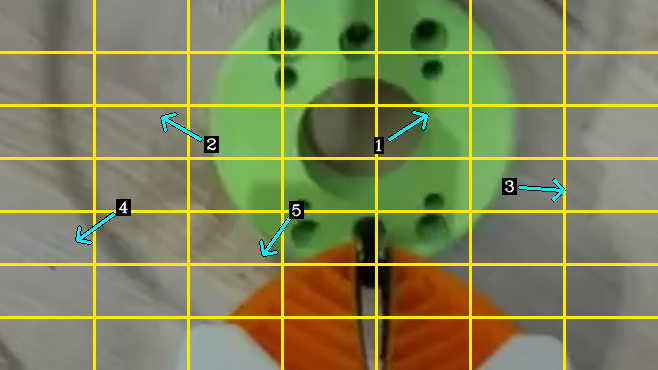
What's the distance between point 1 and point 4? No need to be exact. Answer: 5 in.
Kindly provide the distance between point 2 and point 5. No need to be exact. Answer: 2 in.
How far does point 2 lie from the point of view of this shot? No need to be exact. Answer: 9 in.
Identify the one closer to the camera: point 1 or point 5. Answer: Point 1.
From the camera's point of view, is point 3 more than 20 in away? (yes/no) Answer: No.
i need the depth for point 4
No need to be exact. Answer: 10 in.
